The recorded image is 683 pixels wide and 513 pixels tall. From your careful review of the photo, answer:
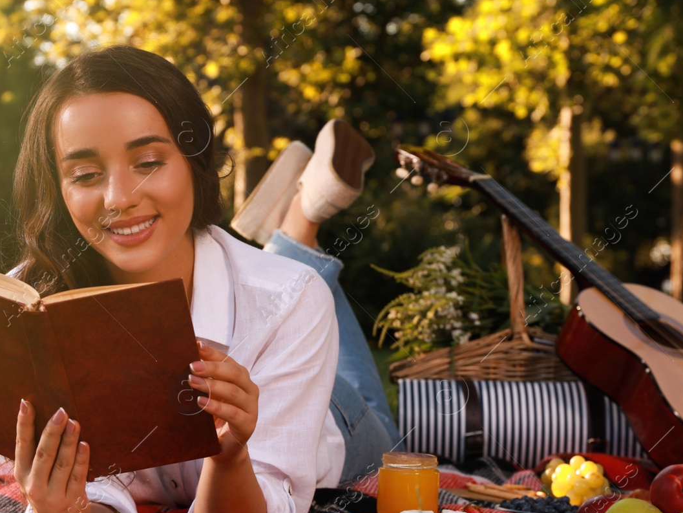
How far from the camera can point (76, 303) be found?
1.63 meters

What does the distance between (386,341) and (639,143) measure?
22.1 metres

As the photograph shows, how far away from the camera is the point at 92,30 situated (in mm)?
10722

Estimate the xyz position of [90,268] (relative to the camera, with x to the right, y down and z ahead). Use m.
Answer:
(-0.70, 0.03, 2.49)

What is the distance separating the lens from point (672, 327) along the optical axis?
3.81 m

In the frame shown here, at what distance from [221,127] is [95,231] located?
8693 millimetres

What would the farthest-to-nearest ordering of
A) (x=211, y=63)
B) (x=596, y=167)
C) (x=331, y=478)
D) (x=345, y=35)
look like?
(x=596, y=167)
(x=345, y=35)
(x=211, y=63)
(x=331, y=478)

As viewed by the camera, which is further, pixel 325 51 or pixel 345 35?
pixel 345 35

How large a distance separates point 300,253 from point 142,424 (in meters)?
2.08

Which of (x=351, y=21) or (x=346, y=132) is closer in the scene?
(x=346, y=132)

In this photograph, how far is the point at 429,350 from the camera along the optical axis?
483 cm

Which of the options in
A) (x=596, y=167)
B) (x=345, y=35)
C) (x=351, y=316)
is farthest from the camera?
(x=596, y=167)

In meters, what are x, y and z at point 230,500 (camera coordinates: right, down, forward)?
(-0.26, 0.56, 2.05)

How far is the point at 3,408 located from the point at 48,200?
2.32 ft

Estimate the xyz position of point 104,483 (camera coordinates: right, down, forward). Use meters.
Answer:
(-0.61, 0.58, 2.28)

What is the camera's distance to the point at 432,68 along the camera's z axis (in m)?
17.2

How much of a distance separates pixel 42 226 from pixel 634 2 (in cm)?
1002

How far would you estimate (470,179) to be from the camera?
4342 millimetres

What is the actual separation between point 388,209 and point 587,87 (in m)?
3.82

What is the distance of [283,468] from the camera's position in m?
2.22

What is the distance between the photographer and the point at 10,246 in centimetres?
271

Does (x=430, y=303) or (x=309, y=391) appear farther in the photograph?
(x=430, y=303)

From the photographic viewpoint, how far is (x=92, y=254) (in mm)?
2471
